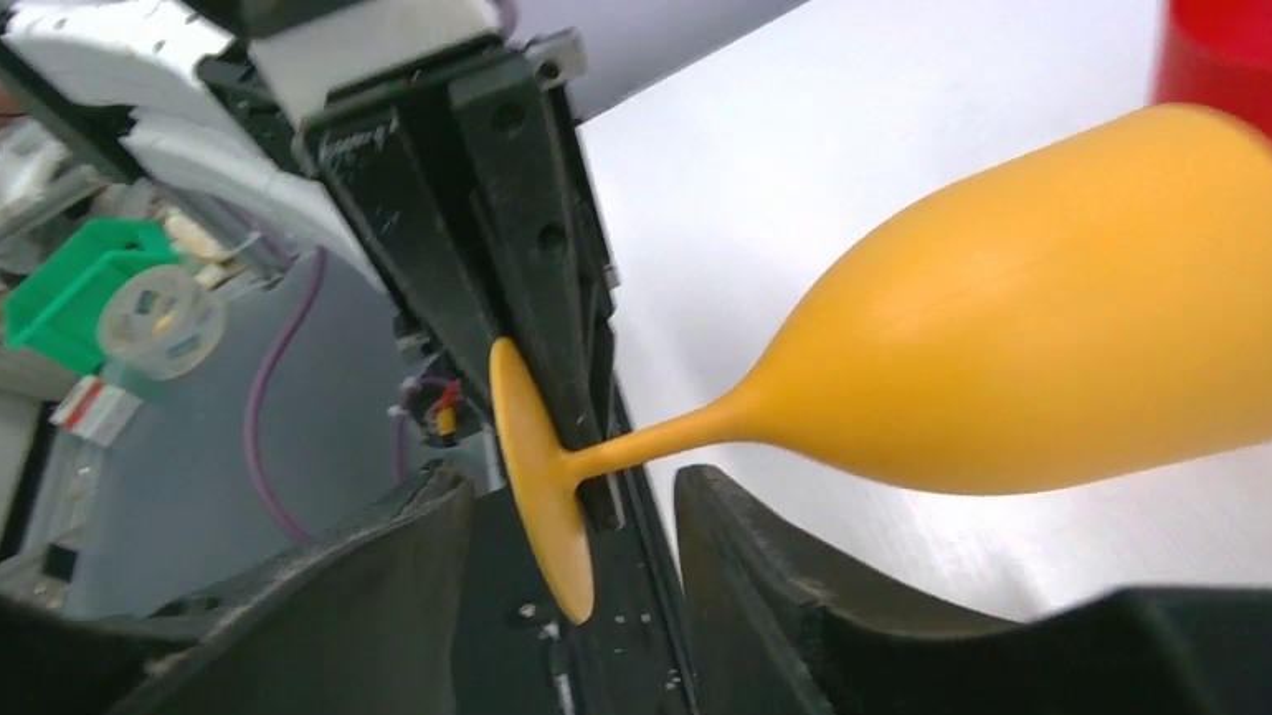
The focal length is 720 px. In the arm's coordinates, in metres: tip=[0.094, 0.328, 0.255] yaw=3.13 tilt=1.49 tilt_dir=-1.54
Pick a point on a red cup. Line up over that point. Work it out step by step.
Red cup: at (1223, 66)
Going straight down, the gripper lands at: (800, 703)
Error right in the picture: about 0.192 m
Error up in the picture: about 0.150 m
Picture right, in the arm's axes = (cos(yaw), sin(yaw)) = (cos(3.13), sin(3.13)) = (-1.000, 0.012)
Picture up, in the arm's axes = (-sin(yaw), cos(yaw)) = (-0.012, -1.000)
Move = error right * picture right + error up * picture up = 0.192 * (-1.000, 0.012) + 0.150 * (-0.012, -1.000) = (-0.194, -0.148) m
Goal = tip + move = (0.094, 0.328) + (-0.194, -0.148) = (-0.100, 0.180) m
Distance to move = sqrt((-0.194)^2 + (-0.148)^2) = 0.244 m
Lined up already (within 0.02 m)? 0.244 >= 0.02, so no
